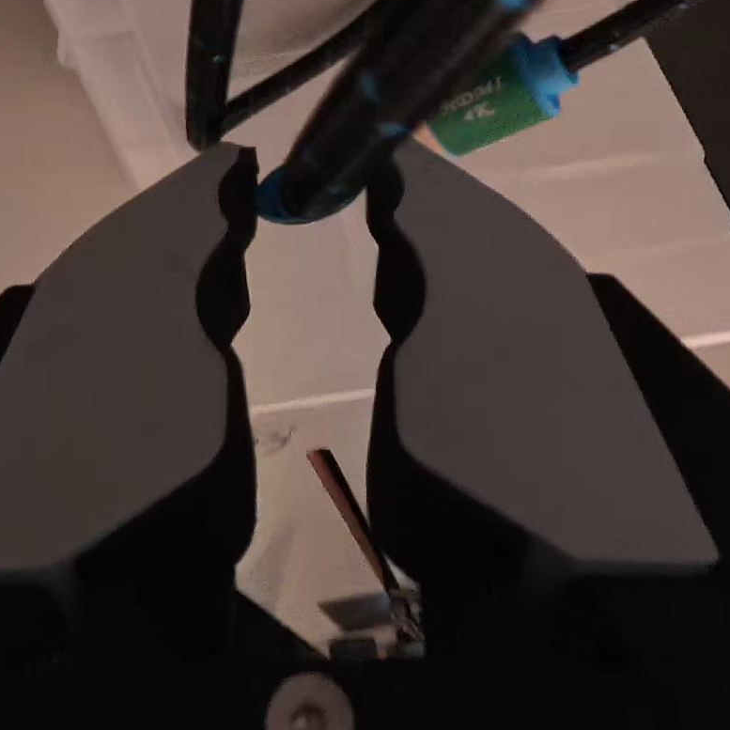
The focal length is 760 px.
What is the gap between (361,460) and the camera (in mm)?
640

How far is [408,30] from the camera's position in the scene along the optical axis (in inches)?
3.31

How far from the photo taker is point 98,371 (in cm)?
8.3

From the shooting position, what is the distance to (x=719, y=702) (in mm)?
63

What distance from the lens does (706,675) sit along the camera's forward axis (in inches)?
2.53

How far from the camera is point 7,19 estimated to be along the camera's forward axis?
0.606ft

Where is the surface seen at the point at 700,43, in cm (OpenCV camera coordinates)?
(8.5, -8.3, 18.4)

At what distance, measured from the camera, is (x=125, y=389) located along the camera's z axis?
0.267ft

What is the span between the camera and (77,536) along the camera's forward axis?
0.069 m

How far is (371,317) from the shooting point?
18.9cm
